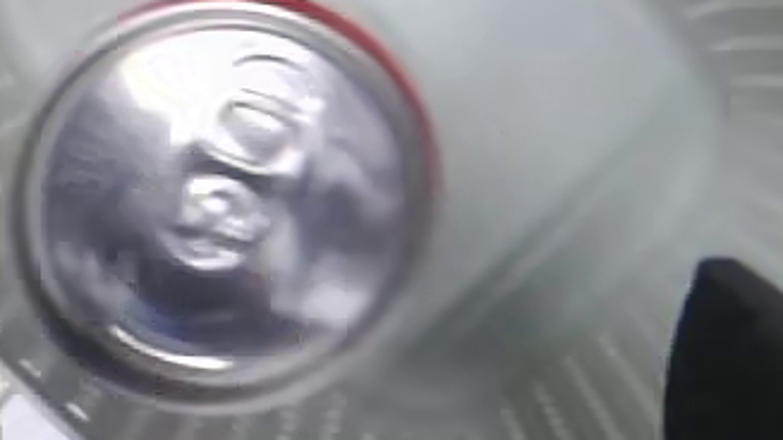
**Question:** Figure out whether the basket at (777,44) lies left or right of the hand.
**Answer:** right

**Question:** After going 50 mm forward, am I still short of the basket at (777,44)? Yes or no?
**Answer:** Yes.

